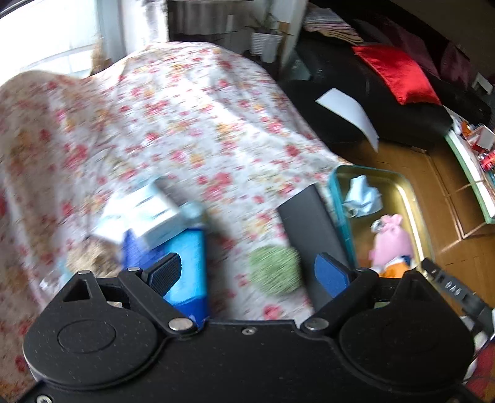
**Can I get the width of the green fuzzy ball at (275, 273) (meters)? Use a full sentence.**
For the green fuzzy ball at (275, 273), the width is 0.06 m.

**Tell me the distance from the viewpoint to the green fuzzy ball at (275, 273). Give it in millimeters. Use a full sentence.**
From where the picture was taken, the green fuzzy ball at (275, 273) is about 239 mm away.

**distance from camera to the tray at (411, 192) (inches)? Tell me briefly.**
The tray at (411, 192) sits 15 in from the camera.

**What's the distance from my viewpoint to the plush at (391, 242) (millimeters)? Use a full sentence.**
The camera is separated from the plush at (391, 242) by 306 mm.

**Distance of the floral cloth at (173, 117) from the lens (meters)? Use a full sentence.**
The floral cloth at (173, 117) is at a depth of 0.40 m.

